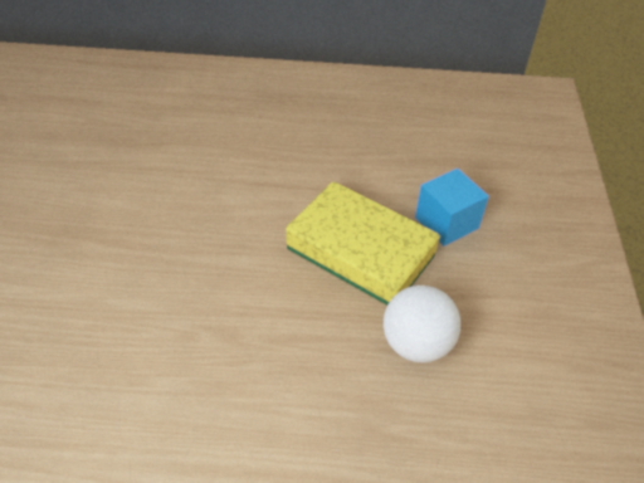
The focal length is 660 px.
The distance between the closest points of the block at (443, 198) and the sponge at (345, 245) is 0.013 meters.
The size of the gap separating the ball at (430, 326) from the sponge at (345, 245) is 0.008 meters.
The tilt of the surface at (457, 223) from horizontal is 90°.
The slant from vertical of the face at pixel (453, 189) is 90°.
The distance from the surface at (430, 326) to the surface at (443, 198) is 0.139 meters.
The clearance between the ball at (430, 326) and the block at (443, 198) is 0.077 meters.
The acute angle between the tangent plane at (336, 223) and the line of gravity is 90°.
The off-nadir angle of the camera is 41°.
